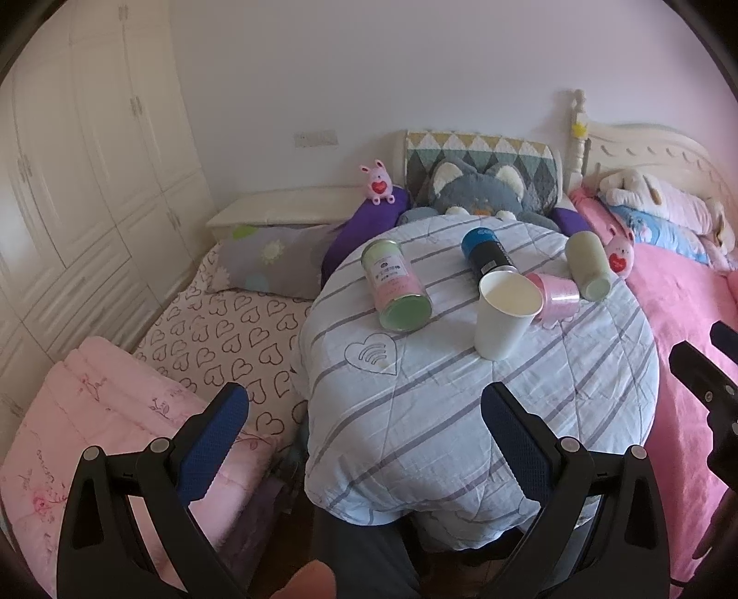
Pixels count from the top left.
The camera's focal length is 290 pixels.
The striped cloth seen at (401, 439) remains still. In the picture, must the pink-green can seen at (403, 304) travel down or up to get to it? down
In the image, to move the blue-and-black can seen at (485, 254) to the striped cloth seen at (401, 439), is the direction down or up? down
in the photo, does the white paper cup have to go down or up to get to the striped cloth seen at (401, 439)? down
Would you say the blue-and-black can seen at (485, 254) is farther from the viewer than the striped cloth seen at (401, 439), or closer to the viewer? farther
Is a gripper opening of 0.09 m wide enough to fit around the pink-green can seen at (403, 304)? yes
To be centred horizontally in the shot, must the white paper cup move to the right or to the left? left
